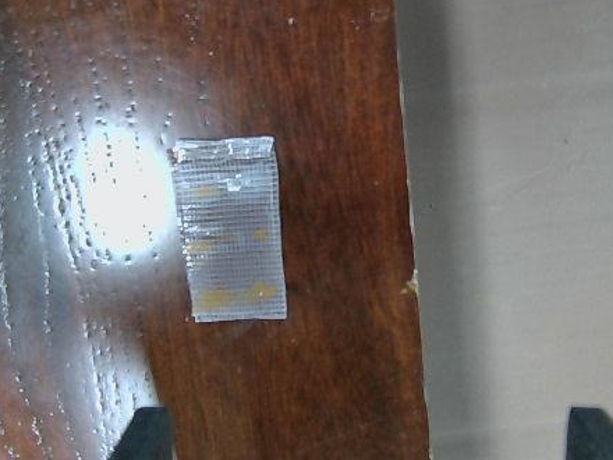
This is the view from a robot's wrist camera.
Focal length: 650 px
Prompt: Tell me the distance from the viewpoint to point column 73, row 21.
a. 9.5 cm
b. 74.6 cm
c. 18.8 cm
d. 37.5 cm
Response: c.

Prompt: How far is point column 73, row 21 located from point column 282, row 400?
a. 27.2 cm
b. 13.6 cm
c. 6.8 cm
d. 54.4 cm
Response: b.

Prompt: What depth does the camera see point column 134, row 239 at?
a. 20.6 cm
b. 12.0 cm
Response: a.

